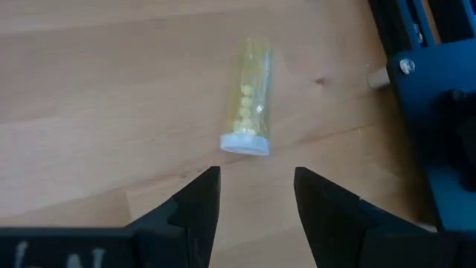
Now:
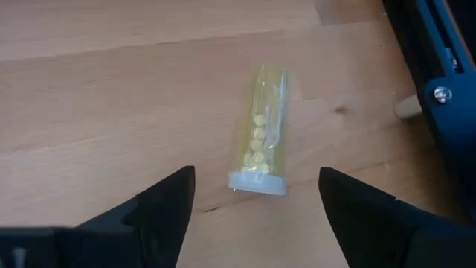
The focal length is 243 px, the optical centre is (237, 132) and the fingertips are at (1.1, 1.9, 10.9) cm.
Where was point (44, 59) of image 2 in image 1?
[41, 32]
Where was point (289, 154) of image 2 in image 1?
[274, 119]
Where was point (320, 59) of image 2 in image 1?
[303, 34]
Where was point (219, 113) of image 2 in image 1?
[210, 83]
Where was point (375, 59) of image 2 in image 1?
[352, 34]
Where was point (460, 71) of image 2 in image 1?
[424, 45]
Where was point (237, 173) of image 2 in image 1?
[227, 136]
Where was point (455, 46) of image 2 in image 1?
[422, 22]
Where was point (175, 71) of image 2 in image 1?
[169, 44]
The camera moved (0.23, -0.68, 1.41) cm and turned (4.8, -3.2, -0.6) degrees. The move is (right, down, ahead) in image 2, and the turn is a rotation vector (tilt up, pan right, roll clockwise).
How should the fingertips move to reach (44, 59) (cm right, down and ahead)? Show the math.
Same point in image 1: (41, 32)
Lens distortion: small
With the camera's turn undone = (41, 32) rotated by (-4.8, 3.2, 0.6) degrees = (69, 57)
Shift in x = 69 − 44 = 25 px
Pixels from centre = 69 − 237 = -168 px
Depth = (focal length × move right − pixels from centre × move ahead) ÷ shift = (243 × 0.23 − (-168) × 1.41) ÷ 25 = (55.89 − (-236.88)) ÷ 25 = 292.77 ÷ 25 = 11.7 cm
Right of the camera = (x − centre x) × depth ÷ focal length = (44 − 237) × 11.7 ÷ 243 = -9.3 cm
Down from the camera = (y − centre y) × depth ÷ focal length = (59 − 132) × 11.7 ÷ 243 = -3.5 cm
Offset = (right, down, depth) − fingertips = (-9.3, -3.5, 11.7) − (1.1, 1.9, 10.9) = (-10.4, -5.4, 0.8) cm
Would the fingertips close on that exact spot? no
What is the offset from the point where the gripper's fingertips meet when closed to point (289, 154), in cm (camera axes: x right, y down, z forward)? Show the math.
Same point in image 1: (274, 119)
Lens distortion: small
With the camera's turn undone = (274, 119) rotated by (-4.8, 3.2, 0.6) degrees = (288, 140)
Shift in y = 140 − 154 = -14 px
Pixels from centre = 140 − 132 = 8 px
Depth = (focal length × move down − pixels from centre × move ahead) ÷ shift = (243 × (-0.68) − 8 × 1.41) ÷ (-14) = (-165.24 − 11.28) ÷ (-14) = -176.52 ÷ (-14) = 12.6 cm
Right of the camera = (x − centre x) × depth ÷ focal length = (289 − 237) × 12.6 ÷ 243 = 2.7 cm
Down from the camera = (y − centre y) × depth ÷ focal length = (154 − 132) × 12.6 ÷ 243 = 1.1 cm
Offset = (right, down, depth) − fingertips = (2.7, 1.1, 12.6) − (1.1, 1.9, 10.9) = (1.6, -0.8, 1.7) cm
Would the fingertips close on that exact spot? no
